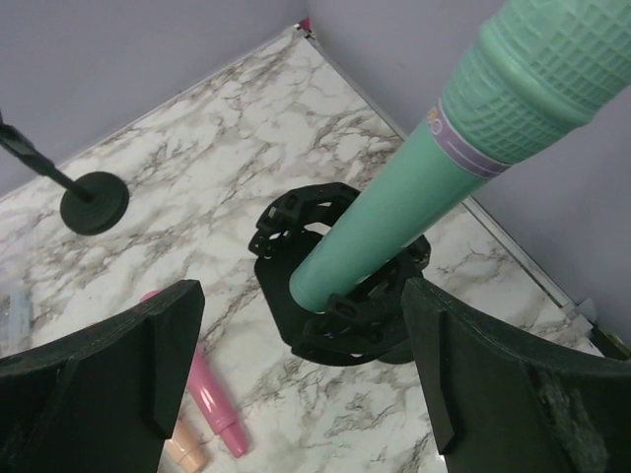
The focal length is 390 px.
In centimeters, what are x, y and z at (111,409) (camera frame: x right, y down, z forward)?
(-4.6, 3.8, 8.5)

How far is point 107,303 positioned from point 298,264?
442 millimetres

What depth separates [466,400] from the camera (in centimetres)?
9.1

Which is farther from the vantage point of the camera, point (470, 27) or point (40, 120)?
point (40, 120)

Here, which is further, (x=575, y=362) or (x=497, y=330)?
(x=497, y=330)

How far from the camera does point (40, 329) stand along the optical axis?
55.4 centimetres

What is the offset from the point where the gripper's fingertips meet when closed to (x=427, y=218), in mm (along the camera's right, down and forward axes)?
(52, -28, 15)

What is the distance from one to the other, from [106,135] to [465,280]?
0.636m

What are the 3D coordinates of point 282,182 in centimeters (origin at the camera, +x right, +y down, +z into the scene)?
(-5.5, -8.6, 59.9)

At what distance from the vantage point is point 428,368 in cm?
12.2

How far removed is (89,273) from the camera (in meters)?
0.578

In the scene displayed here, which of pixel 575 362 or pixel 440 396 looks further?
pixel 440 396

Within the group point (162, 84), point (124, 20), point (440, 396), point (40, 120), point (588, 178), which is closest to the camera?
point (440, 396)

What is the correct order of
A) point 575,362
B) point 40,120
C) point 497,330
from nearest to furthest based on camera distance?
1. point 575,362
2. point 497,330
3. point 40,120

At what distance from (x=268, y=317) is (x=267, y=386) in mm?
88

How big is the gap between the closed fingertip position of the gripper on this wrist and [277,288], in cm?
8.6

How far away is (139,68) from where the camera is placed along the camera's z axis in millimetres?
620

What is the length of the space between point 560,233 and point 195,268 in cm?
49.2

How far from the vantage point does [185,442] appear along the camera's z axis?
0.455 m

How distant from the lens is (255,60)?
698 mm

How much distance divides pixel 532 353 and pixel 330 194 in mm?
159

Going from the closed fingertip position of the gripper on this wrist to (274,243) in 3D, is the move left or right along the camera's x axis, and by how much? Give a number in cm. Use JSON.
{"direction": "left", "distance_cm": 2.0}

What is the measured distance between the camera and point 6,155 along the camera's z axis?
0.603 meters

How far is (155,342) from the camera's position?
0.353ft

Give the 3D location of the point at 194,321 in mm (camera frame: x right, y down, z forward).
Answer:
(-46, 31, 143)

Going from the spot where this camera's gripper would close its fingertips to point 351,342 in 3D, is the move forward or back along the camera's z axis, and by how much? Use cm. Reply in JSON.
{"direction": "forward", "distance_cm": 5.5}

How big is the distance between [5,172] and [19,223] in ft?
0.281
